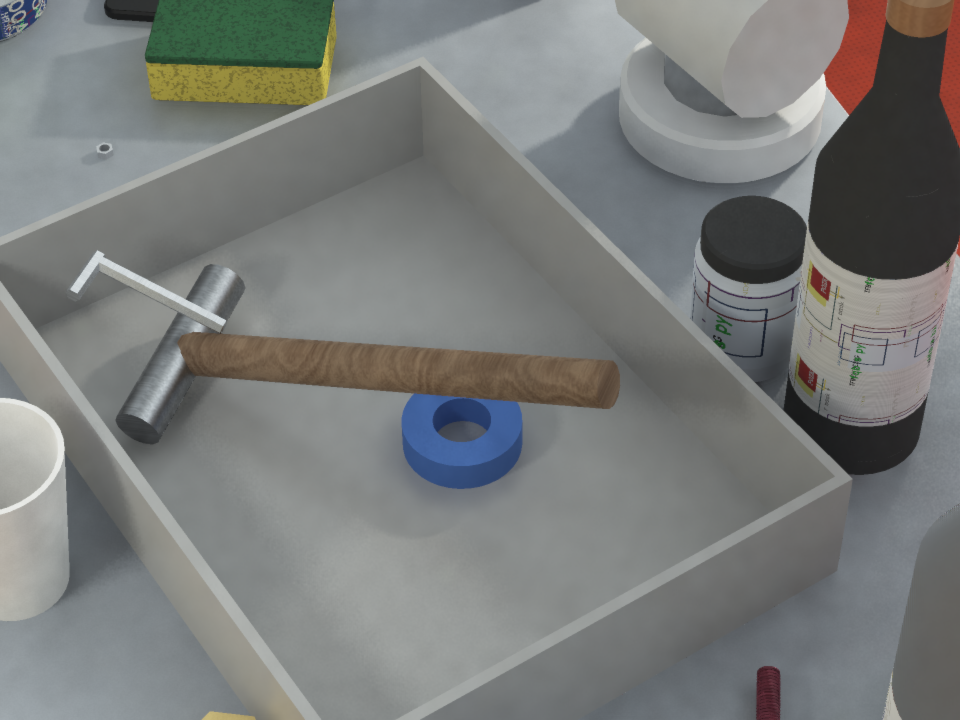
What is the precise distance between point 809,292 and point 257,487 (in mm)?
314

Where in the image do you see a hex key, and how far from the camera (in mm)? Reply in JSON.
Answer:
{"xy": [142, 286], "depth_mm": 1233}

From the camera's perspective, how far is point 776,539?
111.5 cm

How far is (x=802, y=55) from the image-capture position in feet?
4.390

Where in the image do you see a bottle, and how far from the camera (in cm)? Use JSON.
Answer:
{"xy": [879, 255], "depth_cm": 109.9}

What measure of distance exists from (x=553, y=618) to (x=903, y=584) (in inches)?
7.26

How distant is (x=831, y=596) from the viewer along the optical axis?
45.84 inches

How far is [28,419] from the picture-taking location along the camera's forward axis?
1133 mm

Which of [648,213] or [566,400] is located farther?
[648,213]

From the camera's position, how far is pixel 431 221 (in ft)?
4.449

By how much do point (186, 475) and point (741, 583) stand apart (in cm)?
31.1

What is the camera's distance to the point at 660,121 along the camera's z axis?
1.368m

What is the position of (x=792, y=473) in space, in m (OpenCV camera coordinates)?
(0.162, 0.059, 1.159)

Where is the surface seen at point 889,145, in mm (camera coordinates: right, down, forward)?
(195, -102, 1069)

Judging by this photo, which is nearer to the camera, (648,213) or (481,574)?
(481,574)

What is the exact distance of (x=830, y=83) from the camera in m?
2.871

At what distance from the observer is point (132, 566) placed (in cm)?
118.3

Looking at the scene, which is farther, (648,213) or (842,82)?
(842,82)

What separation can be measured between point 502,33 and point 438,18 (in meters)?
0.046
